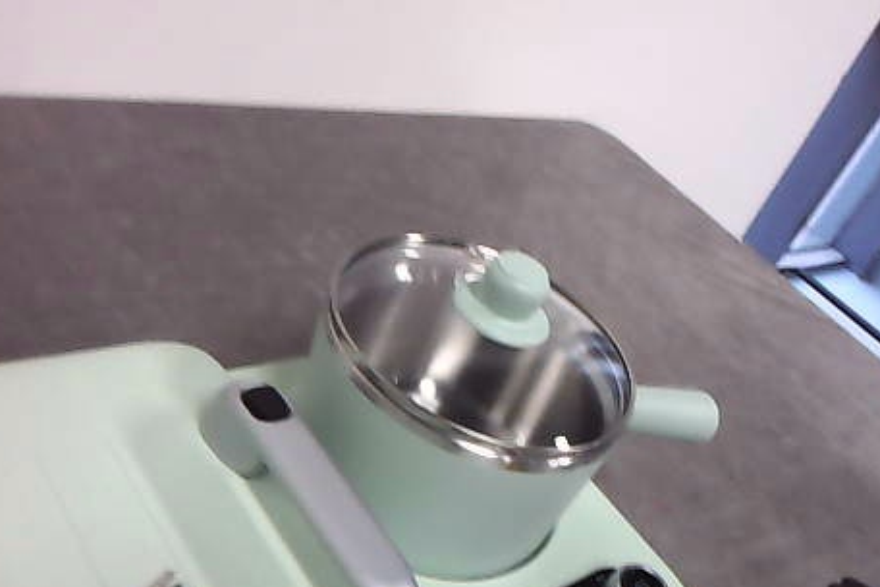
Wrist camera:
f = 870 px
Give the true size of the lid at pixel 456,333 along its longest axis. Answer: 153 millimeters
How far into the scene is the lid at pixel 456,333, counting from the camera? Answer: 399 millimeters
